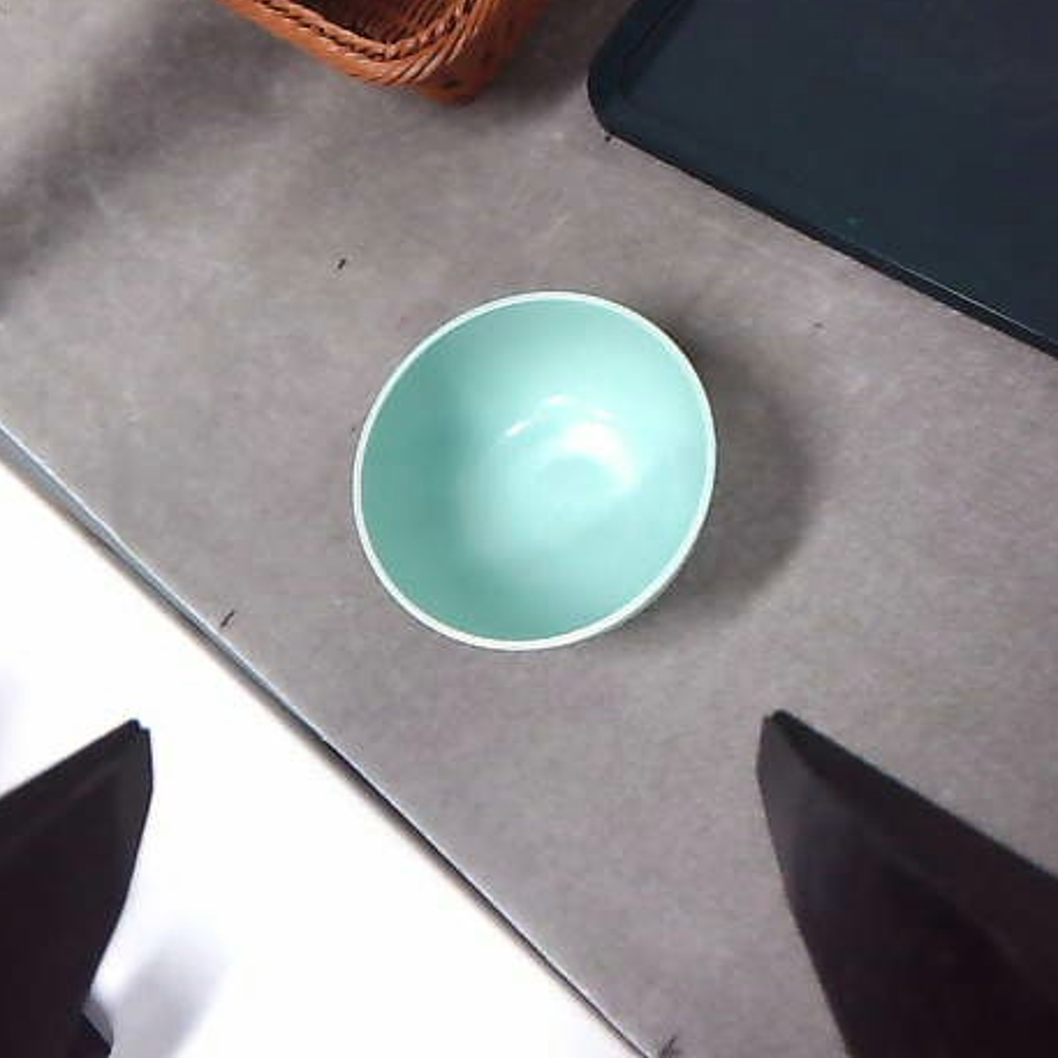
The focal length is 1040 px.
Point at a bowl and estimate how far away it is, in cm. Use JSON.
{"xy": [538, 445], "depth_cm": 39.1}
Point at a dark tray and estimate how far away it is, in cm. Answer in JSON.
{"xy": [954, 114], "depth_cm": 37.3}
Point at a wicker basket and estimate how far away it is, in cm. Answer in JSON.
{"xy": [434, 28], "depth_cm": 39.1}
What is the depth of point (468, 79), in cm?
43.1
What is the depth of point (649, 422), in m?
0.367
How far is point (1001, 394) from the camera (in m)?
0.343
